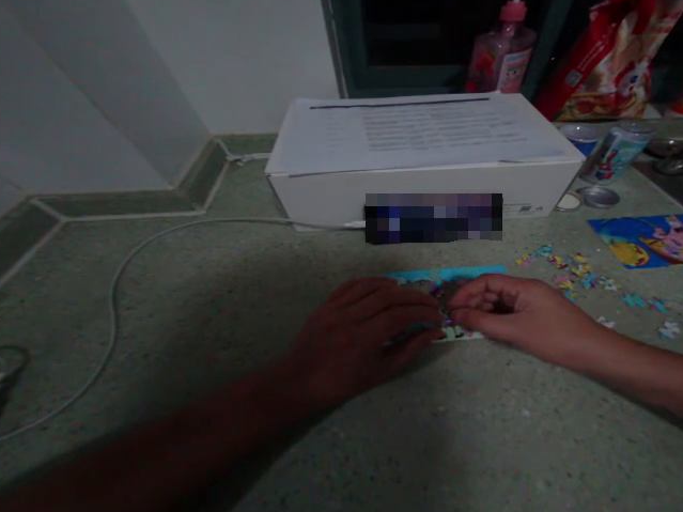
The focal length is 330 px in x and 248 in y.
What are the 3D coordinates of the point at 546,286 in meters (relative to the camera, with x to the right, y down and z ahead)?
(0.166, 0.035, 0.250)

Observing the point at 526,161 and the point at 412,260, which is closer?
the point at 526,161

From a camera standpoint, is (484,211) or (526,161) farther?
(484,211)

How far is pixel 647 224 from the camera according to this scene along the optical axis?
0.369m

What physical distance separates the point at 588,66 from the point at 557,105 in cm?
8.6

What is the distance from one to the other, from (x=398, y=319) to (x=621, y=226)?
0.362 meters

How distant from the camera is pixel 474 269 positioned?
14.61 inches

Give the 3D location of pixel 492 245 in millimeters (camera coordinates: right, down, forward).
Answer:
(184, -14, 383)

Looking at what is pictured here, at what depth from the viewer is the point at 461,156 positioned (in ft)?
1.077

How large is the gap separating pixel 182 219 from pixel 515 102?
508mm

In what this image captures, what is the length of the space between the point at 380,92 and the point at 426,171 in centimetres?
37.8

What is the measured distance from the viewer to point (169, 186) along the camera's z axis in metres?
0.474

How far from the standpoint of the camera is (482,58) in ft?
1.357

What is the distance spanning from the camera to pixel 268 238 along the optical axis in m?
0.454

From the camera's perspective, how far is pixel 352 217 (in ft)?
1.281

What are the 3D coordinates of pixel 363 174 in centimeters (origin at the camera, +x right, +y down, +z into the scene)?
(2.3, -11.4, 34.3)

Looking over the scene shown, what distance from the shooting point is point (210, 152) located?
1.770 feet

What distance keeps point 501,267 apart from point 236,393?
0.303 metres

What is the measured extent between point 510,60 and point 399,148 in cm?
28.6

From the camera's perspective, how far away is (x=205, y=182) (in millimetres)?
528
